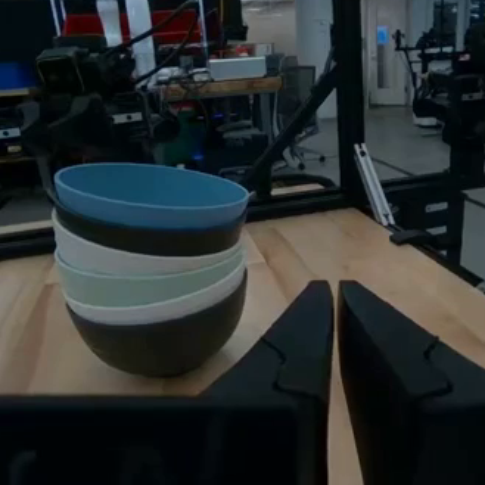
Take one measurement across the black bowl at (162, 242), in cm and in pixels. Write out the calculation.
Real span ≈ 12.8 cm
Opposite edges: (63, 224), (240, 238)
Apparent span = √((240 − 63)² + (238 − 224)²) = 178 px
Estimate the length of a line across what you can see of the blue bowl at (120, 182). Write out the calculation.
Real span ≈ 13.6 cm
Opposite edges: (57, 188), (246, 204)
Apparent span = √((246 − 57)² + (204 − 188)²) = 190 px
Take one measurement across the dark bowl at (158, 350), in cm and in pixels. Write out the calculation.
Real span ≈ 12.0 cm
Opposite edges: (88, 346), (239, 319)
Apparent span = √((239 − 88)² + (346 − 319)²) = 153 px
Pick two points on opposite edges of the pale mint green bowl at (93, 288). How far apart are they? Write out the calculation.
Real span ≈ 12.5 cm
Opposite edges: (61, 280), (228, 275)
Apparent span = √((228 − 61)² + (280 − 275)²) = 167 px
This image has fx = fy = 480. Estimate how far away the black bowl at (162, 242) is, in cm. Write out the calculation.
Distance = focal length × real span / apparent span = 480 × 12.8 / 178 = 34.5 cm
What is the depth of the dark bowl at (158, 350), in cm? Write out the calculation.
Distance = focal length × real span / apparent span = 480 × 12.0 / 153 = 37.6 cm
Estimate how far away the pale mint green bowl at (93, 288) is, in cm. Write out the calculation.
Distance = focal length × real span / apparent span = 480 × 12.5 / 167 = 35.9 cm
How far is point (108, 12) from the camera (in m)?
2.373
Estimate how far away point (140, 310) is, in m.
0.351
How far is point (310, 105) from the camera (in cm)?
76.0
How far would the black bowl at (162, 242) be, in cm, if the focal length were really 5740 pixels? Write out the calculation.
Distance = focal length × real span / apparent span = 5740 × 12.8 / 178 = 412.8 cm
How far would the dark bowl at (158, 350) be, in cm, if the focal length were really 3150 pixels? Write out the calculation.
Distance = focal length × real span / apparent span = 3150 × 12.0 / 153 = 247.1 cm
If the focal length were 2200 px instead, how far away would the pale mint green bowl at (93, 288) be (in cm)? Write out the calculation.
Distance = focal length × real span / apparent span = 2200 × 12.5 / 167 = 164.7 cm
